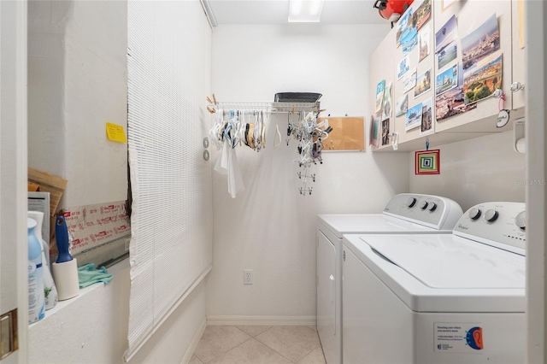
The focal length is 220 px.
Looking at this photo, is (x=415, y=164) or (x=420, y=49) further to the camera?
(x=415, y=164)

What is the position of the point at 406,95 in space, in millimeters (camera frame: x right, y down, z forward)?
(803, -524, 1304)

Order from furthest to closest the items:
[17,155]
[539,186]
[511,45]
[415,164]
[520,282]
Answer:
[415,164]
[511,45]
[520,282]
[17,155]
[539,186]

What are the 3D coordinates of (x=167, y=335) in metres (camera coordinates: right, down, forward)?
(-0.60, 0.87, 1.22)

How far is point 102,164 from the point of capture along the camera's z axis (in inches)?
35.5

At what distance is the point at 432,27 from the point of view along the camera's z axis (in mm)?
1088

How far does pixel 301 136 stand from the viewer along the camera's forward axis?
63.5 inches

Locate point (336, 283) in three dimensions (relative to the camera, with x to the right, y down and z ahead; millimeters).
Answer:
(342, 551, 1175)

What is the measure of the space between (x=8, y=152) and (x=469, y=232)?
1619mm

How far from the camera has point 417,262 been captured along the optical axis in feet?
2.35

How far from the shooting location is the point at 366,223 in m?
1.40

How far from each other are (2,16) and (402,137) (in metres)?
1.68

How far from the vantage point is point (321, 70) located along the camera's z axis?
1.91 meters

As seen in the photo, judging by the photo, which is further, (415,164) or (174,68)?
(415,164)

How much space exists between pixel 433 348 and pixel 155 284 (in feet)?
3.46

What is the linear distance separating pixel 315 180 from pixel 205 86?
1.22m

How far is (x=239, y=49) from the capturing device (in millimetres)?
1921

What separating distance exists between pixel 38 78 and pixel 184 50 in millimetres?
831

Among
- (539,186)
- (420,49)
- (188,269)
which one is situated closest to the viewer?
(539,186)

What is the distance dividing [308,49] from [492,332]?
2083 mm

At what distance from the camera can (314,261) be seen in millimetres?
1908

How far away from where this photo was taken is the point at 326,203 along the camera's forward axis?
191cm
